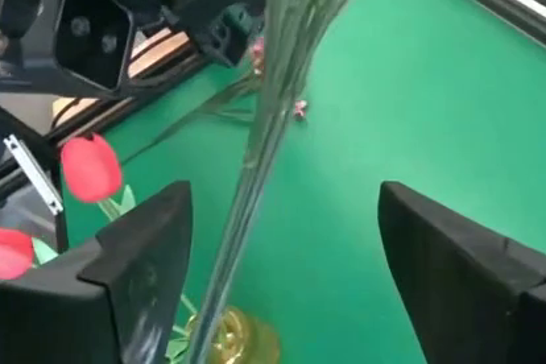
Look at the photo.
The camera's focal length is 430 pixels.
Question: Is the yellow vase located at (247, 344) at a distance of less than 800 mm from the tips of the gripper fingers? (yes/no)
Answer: Yes.

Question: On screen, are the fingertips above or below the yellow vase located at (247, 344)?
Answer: Above.

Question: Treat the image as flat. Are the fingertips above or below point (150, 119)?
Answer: Below.

